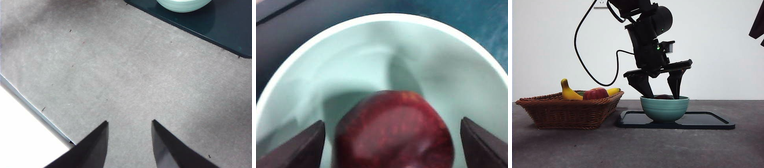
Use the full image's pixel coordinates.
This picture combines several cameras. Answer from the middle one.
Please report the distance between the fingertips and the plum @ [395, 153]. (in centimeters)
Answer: 1.8
